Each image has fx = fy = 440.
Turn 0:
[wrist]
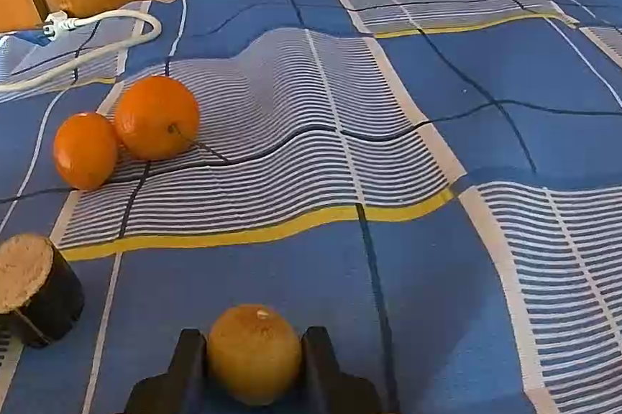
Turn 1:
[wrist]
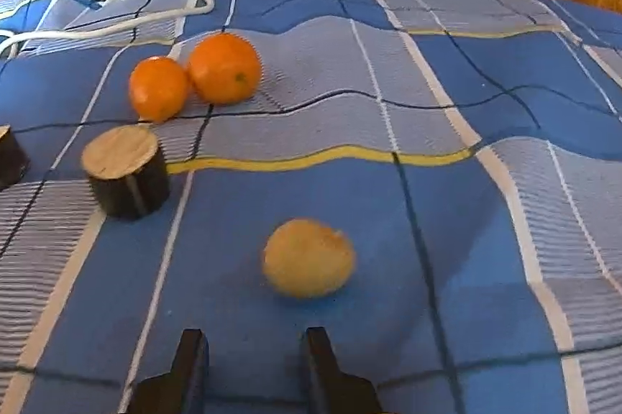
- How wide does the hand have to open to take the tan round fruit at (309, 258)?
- 2.9 cm
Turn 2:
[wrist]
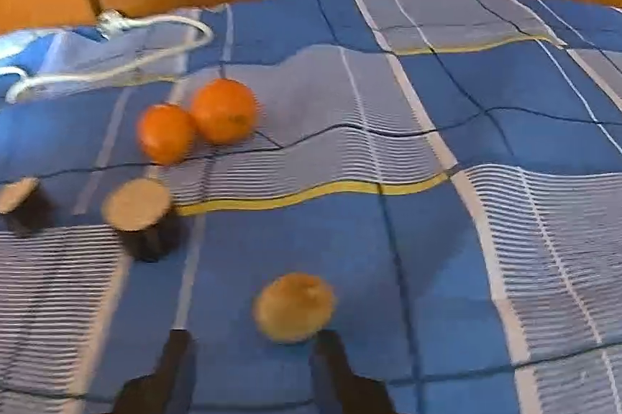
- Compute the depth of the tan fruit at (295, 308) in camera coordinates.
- 15.7 cm
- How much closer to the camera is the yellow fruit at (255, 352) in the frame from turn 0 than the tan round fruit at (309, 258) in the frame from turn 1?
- 2.3 cm
